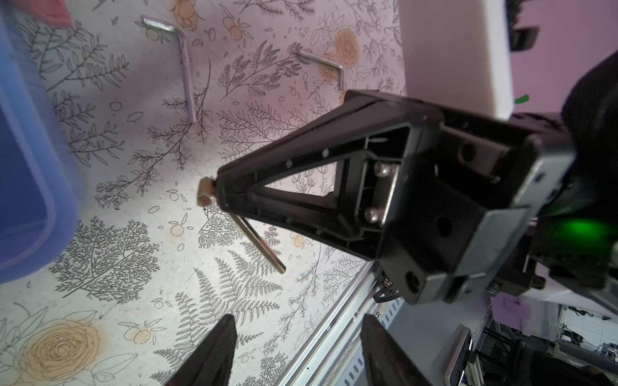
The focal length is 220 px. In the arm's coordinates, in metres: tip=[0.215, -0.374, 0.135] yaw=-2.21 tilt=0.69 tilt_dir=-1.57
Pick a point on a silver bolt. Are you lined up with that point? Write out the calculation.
Silver bolt: at (380, 168)
Going straight down, the gripper lands at: (221, 252)
Error right in the image: about 0.024 m
Error up in the image: about 0.064 m
Image right, in the arm's axes = (cos(yaw), sin(yaw)) = (cos(-2.21), sin(-2.21)) = (-0.597, -0.803)
Image up, in the arm's axes = (-sin(yaw), cos(yaw)) = (0.803, -0.597)
Move = error right * image right + error up * image up = 0.024 * (-0.597, -0.803) + 0.064 * (0.803, -0.597) = (0.037, -0.057) m
Target = tip + move = (0.215, -0.374) + (0.037, -0.057) = (0.252, -0.431) m
Length of the move = sqrt(0.037^2 + (-0.057)^2) = 0.068 m
Lined up (within 0.02 m)? 0.068 >= 0.02, so no
